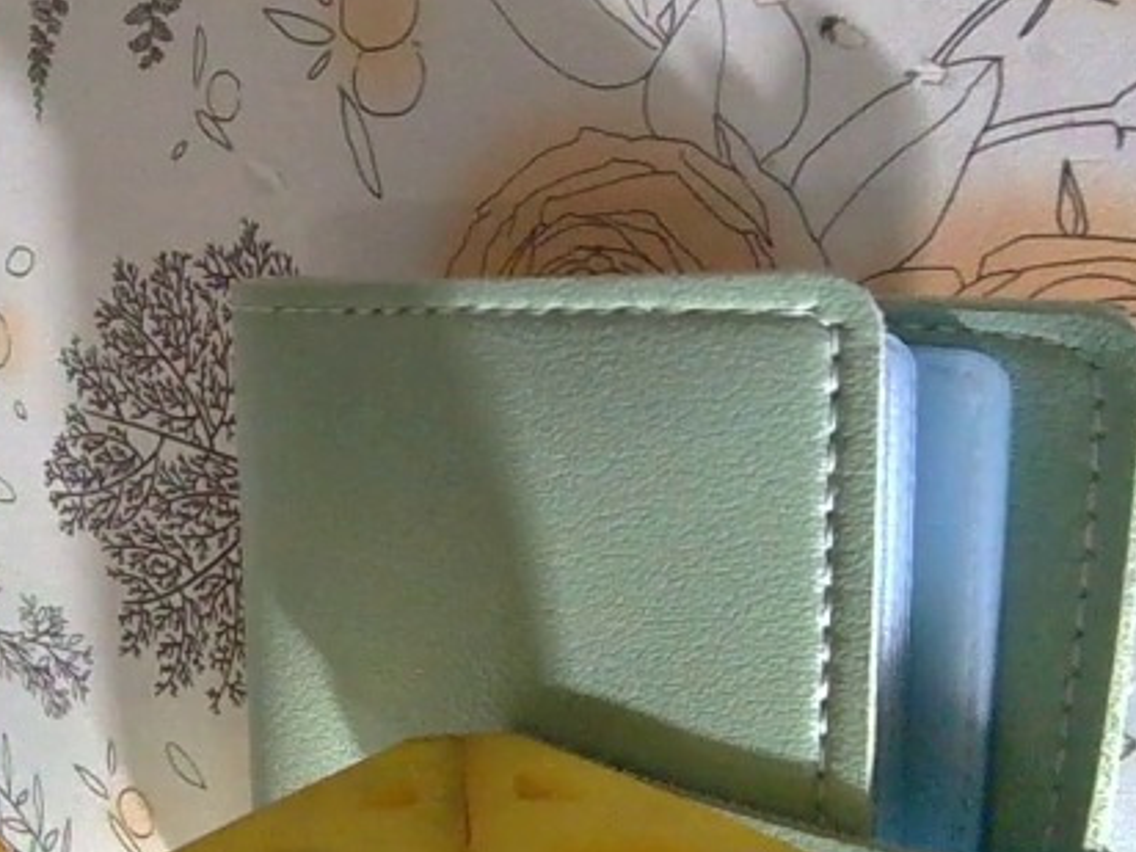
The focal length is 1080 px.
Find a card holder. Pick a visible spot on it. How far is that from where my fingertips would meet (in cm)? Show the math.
Where the fingertips would meet: at (468, 798), depth ≈ 9.3 cm
Card holder: at (566, 511), depth ≈ 9.1 cm
Ahead = object depth − fingertip depth = 9.1 − 9.3 = -0.2 cm
Right of the fingertips ≈ 0.8 cm
Down from the fingertips ≈ -2.5 cm
Straight-line distance = √(ahead² + right² + down²) = √((-0.2)² + 0.8² + (-2.5)²) = 2.6 cm
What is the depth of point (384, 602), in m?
0.104
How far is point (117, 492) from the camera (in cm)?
14.8
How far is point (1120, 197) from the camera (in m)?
0.082
